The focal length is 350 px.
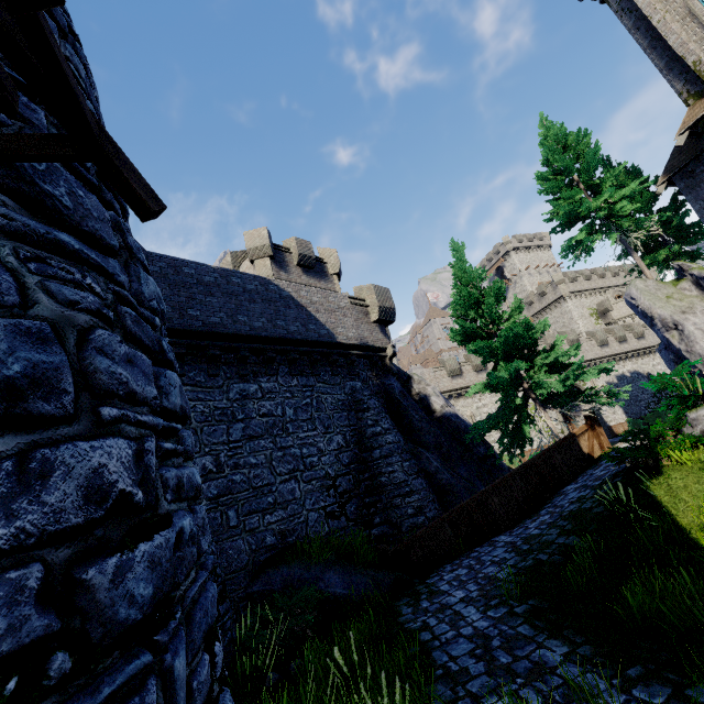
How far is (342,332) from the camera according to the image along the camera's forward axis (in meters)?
15.0

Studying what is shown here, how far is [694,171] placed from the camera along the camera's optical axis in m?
18.2

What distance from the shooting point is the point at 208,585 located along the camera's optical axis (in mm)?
3070

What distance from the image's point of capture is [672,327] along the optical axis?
15148 mm

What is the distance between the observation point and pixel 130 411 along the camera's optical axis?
2168mm

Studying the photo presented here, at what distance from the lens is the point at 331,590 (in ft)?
29.0

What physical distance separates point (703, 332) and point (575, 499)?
35.4 ft

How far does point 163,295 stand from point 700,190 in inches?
1027

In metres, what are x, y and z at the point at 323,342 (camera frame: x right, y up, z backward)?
(-1.11, 0.37, -13.95)

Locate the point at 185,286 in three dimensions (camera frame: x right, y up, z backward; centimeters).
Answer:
(-514, 202, -1087)

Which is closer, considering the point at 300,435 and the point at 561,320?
the point at 300,435

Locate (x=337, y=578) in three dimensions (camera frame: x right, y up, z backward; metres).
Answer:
(-0.38, -5.81, -9.05)

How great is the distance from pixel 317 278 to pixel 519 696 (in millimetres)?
20271

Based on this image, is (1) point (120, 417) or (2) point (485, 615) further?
(2) point (485, 615)

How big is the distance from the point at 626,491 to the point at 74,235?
10526 mm

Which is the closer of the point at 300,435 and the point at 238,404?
the point at 238,404

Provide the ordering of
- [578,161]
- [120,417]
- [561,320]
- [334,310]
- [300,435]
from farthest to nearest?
[561,320] → [578,161] → [334,310] → [300,435] → [120,417]

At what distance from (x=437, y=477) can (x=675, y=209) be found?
21.8m

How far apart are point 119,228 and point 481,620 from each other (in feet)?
25.6

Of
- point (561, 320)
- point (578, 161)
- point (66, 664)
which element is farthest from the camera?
point (561, 320)

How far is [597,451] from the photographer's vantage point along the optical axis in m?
12.6

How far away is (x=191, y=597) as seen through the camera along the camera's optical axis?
2.48 metres

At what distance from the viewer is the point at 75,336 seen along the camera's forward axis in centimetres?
199
